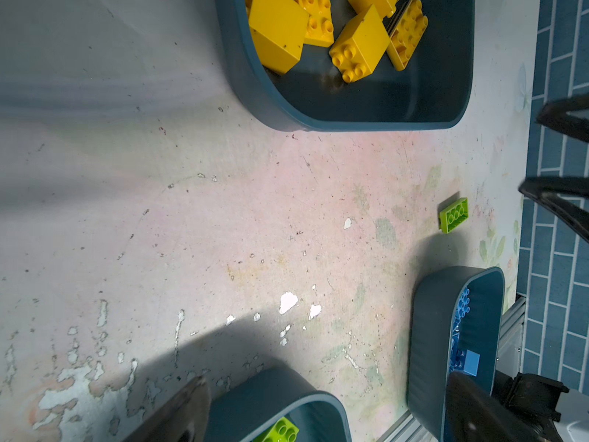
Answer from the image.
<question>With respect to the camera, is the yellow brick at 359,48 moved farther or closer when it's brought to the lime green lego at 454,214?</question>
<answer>Farther.</answer>
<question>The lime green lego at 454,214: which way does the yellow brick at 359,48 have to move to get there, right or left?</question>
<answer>Right.</answer>
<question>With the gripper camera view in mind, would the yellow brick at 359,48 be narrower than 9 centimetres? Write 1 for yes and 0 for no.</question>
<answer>1</answer>
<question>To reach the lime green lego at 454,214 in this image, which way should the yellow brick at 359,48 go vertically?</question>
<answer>Down.</answer>
